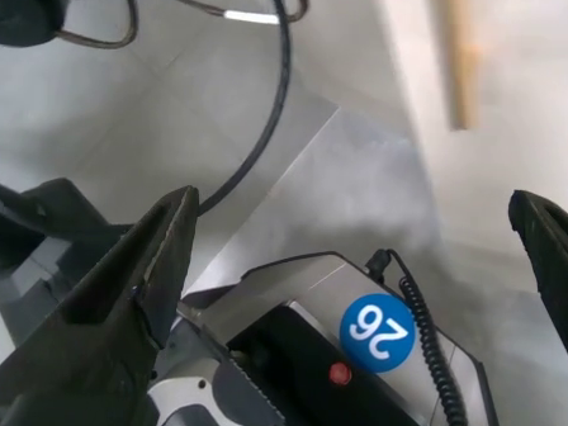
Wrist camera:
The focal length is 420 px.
**Question:** How far is pixel column 311, row 387 located from pixel column 290, row 171, in inches? Roughly is fine. Return JSON.
**Answer:** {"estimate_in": 20}

**Question:** Is it pixel column 311, row 387 or pixel column 228, row 242 that's closer to the camera? Return JSON.
**Answer:** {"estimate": "pixel column 311, row 387"}

**Question:** I wonder if pixel column 218, row 416 is further away from the camera than pixel column 254, row 100. Return JSON.
**Answer:** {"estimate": false}

**Question:** What is the direct line distance between pixel column 254, row 100 and pixel column 370, row 154, in inches? Roughly is fine. Return JSON.
**Answer:** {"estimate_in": 11}

**Question:** I'd like the distance from the camera to pixel column 290, row 171. (in inches) Roughly is fine. Return JSON.
**Answer:** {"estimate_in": 38}

**Question:** depth of pixel column 370, row 154
(in inches) Roughly is fine. Return JSON.
**Answer:** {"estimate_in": 35}

**Question:** Tell me the distance from the camera to pixel column 259, row 36. (in inches) Roughly is fine. Return JSON.
**Answer:** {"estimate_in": 29}

